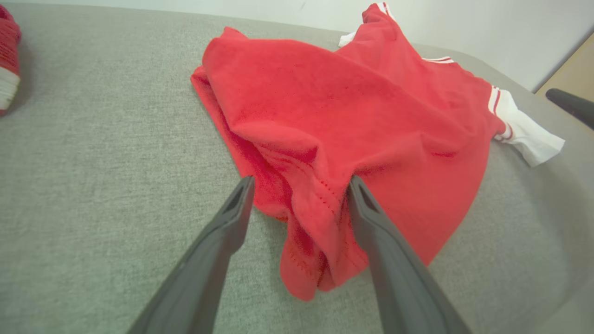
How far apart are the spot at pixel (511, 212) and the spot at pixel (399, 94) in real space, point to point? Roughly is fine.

15 cm

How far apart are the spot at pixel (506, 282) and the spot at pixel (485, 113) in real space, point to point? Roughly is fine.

21 cm

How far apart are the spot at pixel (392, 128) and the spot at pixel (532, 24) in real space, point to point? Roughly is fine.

109 cm

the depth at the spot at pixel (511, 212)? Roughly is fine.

19 cm

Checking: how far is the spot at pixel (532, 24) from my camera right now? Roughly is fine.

75 cm

